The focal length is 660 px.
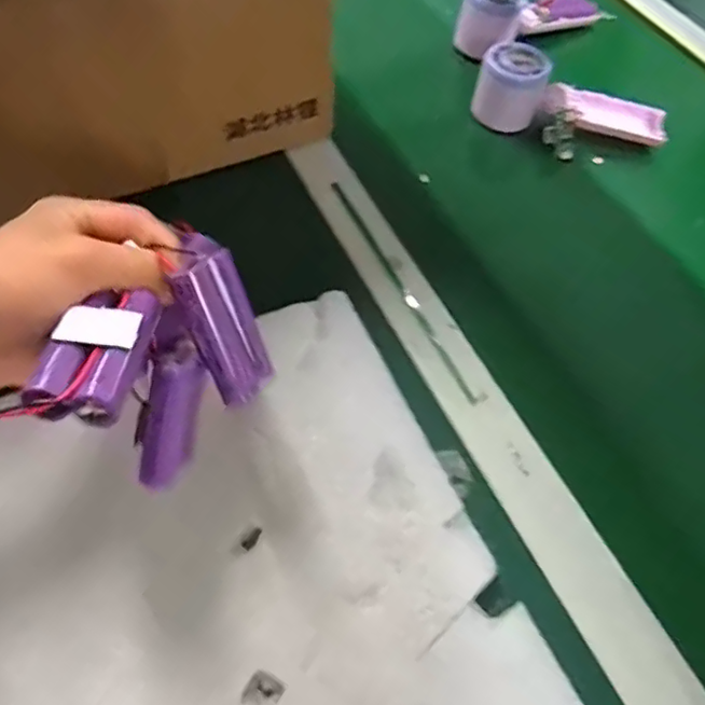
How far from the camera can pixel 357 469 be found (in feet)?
1.246

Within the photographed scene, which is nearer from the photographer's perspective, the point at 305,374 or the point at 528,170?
the point at 305,374

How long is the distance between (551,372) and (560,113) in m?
0.227

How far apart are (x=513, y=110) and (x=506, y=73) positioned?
0.034 metres

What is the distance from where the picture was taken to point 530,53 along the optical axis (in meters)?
0.574

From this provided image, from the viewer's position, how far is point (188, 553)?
34.5 centimetres

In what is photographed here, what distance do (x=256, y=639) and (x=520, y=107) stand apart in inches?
18.86

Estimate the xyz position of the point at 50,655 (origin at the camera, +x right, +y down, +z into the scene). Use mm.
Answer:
(-142, 143, 310)

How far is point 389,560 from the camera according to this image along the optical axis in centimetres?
35.1

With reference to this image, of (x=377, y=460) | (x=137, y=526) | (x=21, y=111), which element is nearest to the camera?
(x=137, y=526)

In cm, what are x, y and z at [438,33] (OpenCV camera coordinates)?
(10.4, -38.5, 79.7)

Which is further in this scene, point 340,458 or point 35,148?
point 35,148

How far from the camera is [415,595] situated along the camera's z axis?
1.117ft

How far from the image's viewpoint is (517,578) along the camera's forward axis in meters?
0.357

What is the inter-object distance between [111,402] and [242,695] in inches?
6.20

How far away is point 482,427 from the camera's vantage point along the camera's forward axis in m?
0.411

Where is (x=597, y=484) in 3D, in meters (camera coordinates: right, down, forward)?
(0.208, 0.112, 0.558)

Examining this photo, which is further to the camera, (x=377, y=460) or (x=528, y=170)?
(x=528, y=170)

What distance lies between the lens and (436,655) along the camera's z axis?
0.326 metres

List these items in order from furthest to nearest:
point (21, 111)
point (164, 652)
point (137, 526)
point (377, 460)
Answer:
point (21, 111)
point (377, 460)
point (137, 526)
point (164, 652)

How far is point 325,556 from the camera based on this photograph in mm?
350

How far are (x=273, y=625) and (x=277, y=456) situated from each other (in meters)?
0.091

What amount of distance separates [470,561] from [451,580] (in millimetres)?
16
